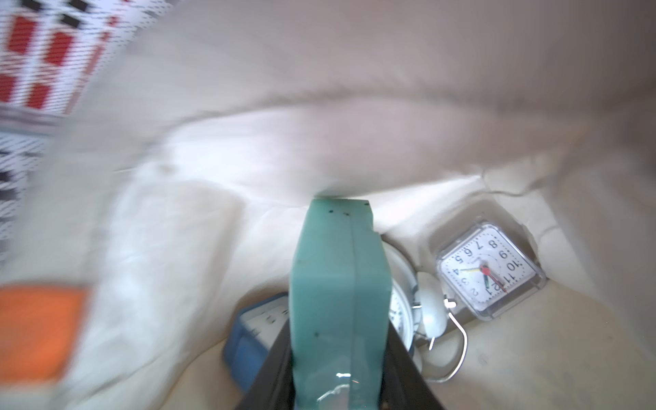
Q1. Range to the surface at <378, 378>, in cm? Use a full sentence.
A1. The distance between the lens and the surface at <378, 378> is 7.6 cm.

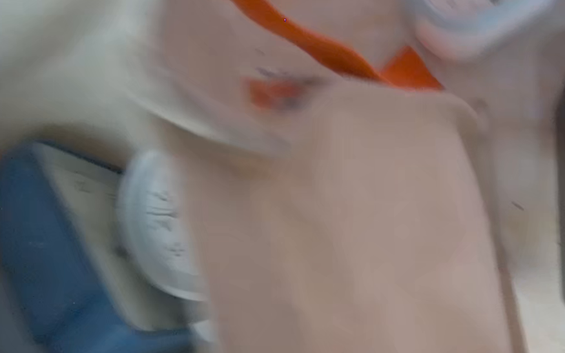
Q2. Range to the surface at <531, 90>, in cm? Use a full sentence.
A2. The distance between the lens and the surface at <531, 90> is 26.6 cm.

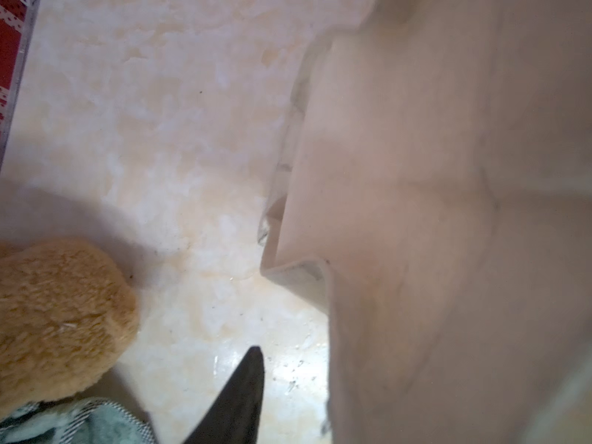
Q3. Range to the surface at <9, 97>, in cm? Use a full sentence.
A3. The distance between the lens and the surface at <9, 97> is 26.6 cm.

